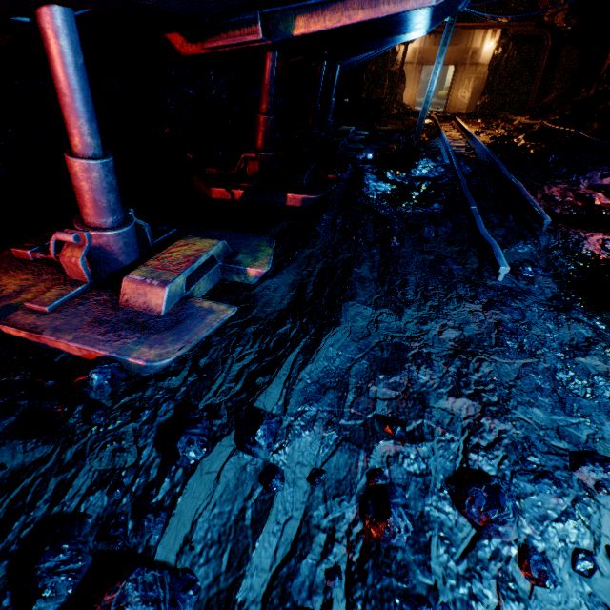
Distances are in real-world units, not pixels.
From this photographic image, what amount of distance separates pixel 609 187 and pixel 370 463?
6.82 meters

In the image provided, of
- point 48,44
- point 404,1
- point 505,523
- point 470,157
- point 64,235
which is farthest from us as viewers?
point 470,157

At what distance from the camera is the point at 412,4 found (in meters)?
2.65

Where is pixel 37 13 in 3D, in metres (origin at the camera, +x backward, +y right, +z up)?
(-1.50, -1.32, 1.44)

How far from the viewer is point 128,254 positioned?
234cm

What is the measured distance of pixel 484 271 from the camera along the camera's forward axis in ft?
9.43

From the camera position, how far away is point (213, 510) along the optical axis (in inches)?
48.1

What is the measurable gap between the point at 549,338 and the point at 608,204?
4.43 meters

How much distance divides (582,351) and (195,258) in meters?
2.76

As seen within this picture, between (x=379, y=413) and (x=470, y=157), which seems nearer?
(x=379, y=413)

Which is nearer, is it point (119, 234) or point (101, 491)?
point (101, 491)

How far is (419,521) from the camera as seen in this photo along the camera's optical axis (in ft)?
3.99

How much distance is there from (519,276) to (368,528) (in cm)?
269

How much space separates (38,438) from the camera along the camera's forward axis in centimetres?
138

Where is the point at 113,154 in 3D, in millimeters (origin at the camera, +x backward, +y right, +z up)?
(-4535, -2842, 2232)

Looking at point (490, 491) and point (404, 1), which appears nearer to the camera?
point (490, 491)

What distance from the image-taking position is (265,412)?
147 cm

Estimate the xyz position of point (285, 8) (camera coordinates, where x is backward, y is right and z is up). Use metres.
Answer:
(-2.87, -0.18, 2.79)

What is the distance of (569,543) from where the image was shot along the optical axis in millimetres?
1177

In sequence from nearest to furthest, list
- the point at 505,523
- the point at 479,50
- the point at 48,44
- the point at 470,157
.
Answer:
the point at 505,523, the point at 48,44, the point at 470,157, the point at 479,50

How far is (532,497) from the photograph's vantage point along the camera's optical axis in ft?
4.25

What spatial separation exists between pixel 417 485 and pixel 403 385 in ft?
1.78

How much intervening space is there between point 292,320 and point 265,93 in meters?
3.49
